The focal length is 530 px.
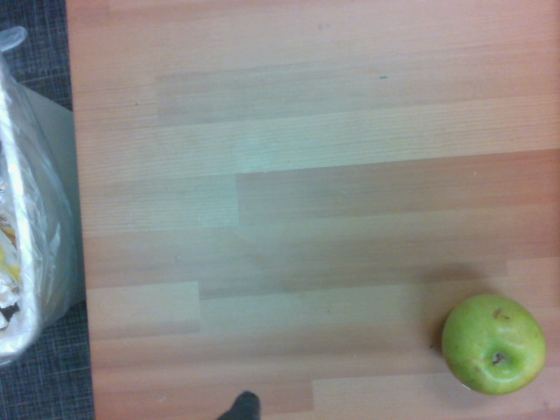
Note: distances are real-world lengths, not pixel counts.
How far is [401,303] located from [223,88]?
220mm

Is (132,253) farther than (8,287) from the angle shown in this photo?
No

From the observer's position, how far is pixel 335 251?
420 millimetres

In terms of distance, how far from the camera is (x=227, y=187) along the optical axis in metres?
0.42

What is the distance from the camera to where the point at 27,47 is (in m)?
1.06

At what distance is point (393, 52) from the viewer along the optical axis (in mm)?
418

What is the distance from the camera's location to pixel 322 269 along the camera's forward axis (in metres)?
0.42

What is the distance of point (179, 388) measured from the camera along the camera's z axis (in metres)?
0.42

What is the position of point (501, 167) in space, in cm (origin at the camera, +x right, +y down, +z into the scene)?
(17.2, -2.9, 41.6)

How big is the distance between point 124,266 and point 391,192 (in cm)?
21.9

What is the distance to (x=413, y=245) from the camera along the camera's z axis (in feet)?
1.37

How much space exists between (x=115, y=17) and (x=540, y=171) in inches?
13.86

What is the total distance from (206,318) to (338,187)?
0.15 metres

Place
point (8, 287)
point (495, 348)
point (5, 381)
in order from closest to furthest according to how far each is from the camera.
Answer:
point (495, 348) → point (8, 287) → point (5, 381)

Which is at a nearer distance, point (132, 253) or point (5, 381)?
point (132, 253)

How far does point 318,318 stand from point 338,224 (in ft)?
0.25

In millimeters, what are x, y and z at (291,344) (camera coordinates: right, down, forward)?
(8, 110, 420)

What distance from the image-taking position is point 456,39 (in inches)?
16.42

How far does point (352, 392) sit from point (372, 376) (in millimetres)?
20

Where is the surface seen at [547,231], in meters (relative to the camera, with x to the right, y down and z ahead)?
(0.206, 0.021, 0.415)

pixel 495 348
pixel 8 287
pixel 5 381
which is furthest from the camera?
pixel 5 381

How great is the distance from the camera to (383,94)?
41.8 cm

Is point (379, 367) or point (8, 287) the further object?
point (8, 287)
